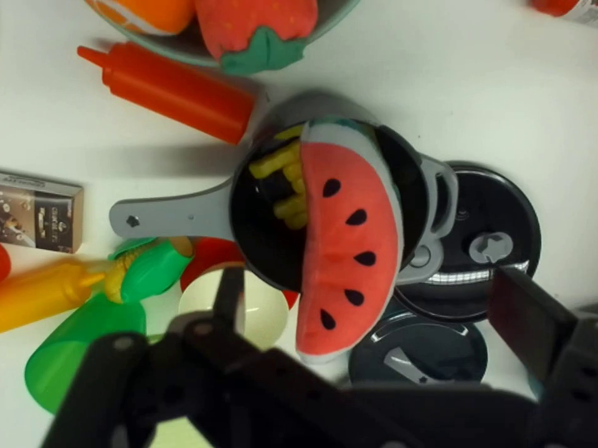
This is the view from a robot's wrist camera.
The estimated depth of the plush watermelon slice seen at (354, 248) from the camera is 21 cm.
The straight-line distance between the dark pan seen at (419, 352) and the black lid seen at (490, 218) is 12 cm.
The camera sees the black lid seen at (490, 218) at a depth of 34 cm.
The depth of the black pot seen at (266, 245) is 30 cm.
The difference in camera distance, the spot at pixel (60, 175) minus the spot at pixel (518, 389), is -11 cm.
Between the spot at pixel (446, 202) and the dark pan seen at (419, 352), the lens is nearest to the spot at pixel (446, 202).
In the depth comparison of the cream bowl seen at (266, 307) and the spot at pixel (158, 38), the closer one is the spot at pixel (158, 38).
